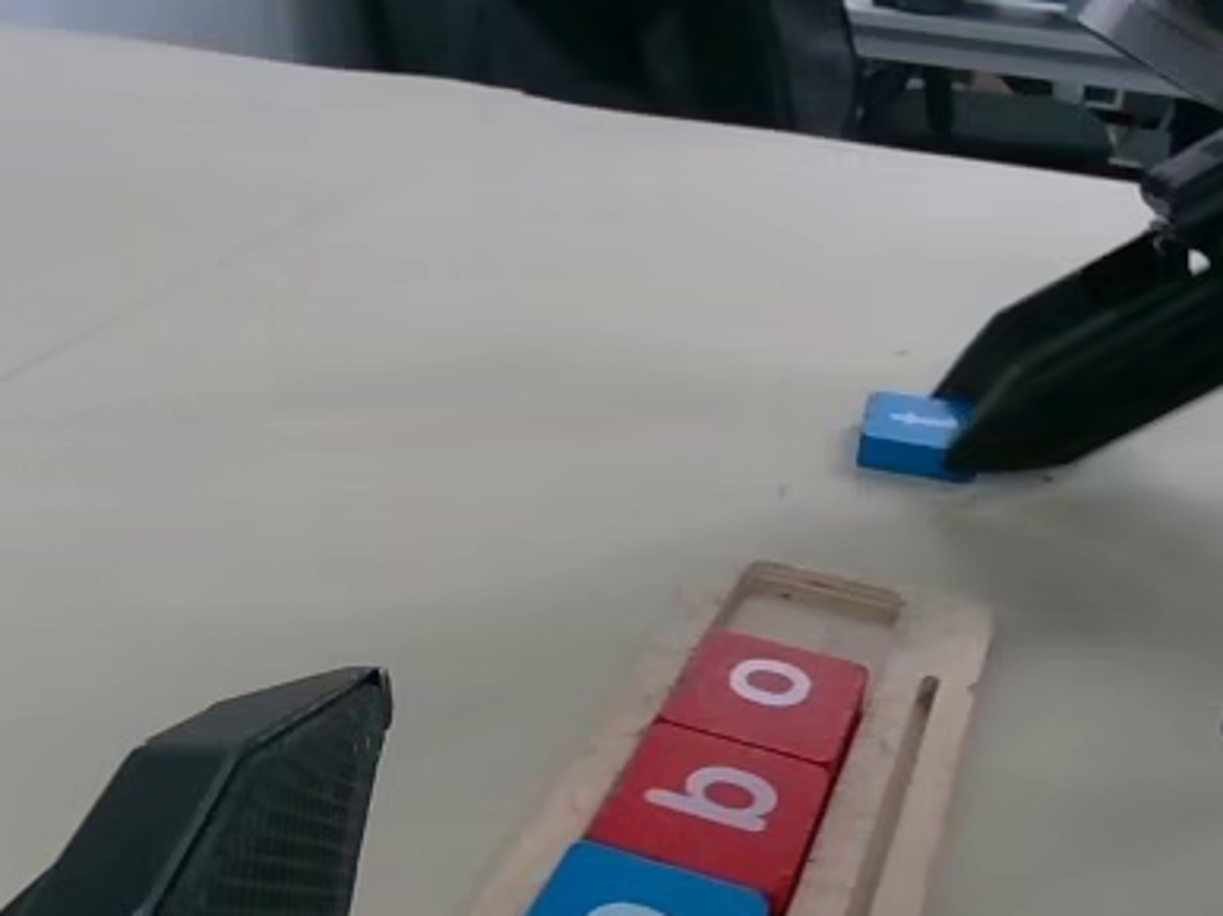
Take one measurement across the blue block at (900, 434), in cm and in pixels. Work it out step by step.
Physical span: about 2.3 cm
Opposite edges: (862, 430), (956, 440)
Span in pixels = sqrt((956 - 862)^2 + (440 - 430)^2) = 95 px
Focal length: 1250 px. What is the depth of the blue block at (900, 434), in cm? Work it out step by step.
Depth = focal length * physical span / span in pixels = 1250 * 2.3 / 95 = 30.3 cm
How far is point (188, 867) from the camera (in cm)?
6.6
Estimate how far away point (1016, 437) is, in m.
0.300
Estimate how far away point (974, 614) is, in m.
0.260
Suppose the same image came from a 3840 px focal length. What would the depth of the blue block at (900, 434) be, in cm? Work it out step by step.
Depth = focal length * physical span / span in pixels = 3840 * 2.3 / 95 = 93.0 cm
